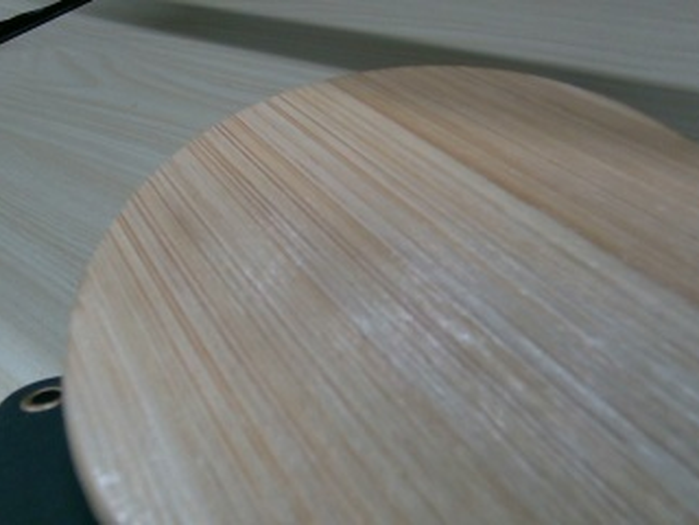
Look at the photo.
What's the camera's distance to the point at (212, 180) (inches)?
2.0 in
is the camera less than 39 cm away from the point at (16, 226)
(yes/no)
yes
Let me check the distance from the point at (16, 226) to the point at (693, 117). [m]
0.278 m
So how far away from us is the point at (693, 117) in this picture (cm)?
19.0 cm
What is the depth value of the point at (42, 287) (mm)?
168 mm
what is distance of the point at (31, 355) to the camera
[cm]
14.9 cm
